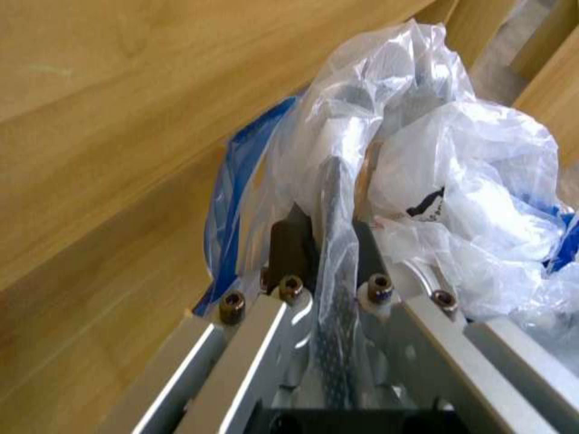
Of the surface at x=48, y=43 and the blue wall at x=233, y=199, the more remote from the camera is the blue wall at x=233, y=199.
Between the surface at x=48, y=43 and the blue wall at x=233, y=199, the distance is 10.2cm.
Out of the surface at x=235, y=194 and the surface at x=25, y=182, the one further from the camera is the surface at x=235, y=194.
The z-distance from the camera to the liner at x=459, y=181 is 16.9cm.
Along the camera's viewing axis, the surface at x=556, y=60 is 87.3cm out.
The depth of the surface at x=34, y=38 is 8.5cm.
